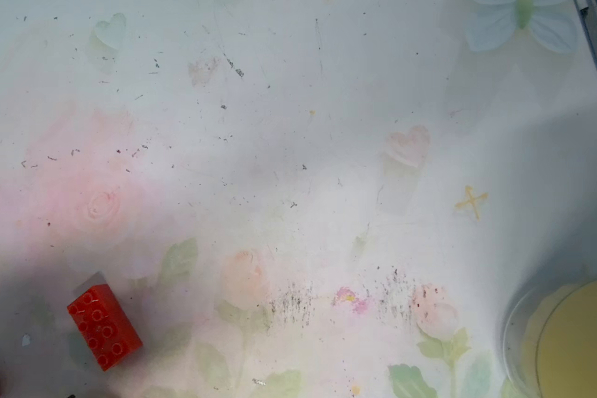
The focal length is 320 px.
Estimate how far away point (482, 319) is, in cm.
25.6
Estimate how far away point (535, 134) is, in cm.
25.9
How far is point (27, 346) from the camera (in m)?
0.307
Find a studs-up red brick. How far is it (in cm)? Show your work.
Position in the image: (98, 316)
Opposite edges: (84, 293), (123, 358)
Apparent size = √((123 - 84)² + (358 - 293)²) = 76 px
Real size ≈ 6.3 cm
Distance = focal length × real size / apparent size = 320 × 6.3 / 76 = 26.5 cm
